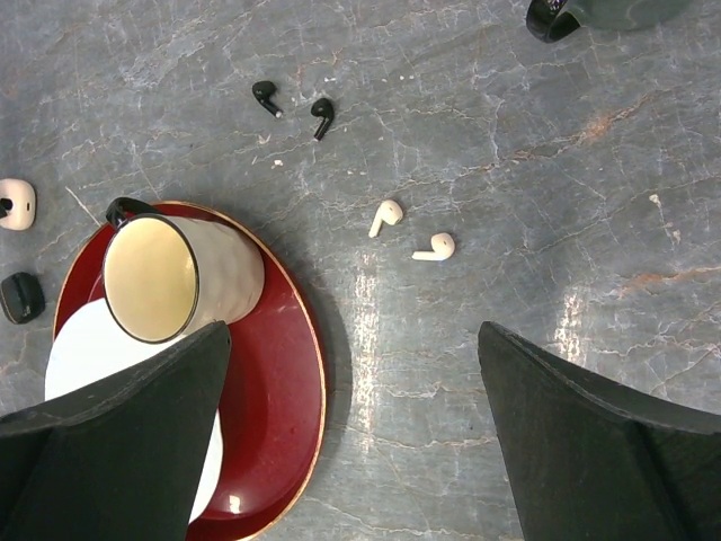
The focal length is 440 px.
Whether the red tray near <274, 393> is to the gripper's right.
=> Nope.
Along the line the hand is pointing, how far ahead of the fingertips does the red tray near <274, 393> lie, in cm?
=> Roughly 8.0 cm.
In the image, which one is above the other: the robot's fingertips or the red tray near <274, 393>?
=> The robot's fingertips.
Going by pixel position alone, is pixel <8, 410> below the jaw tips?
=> Yep.
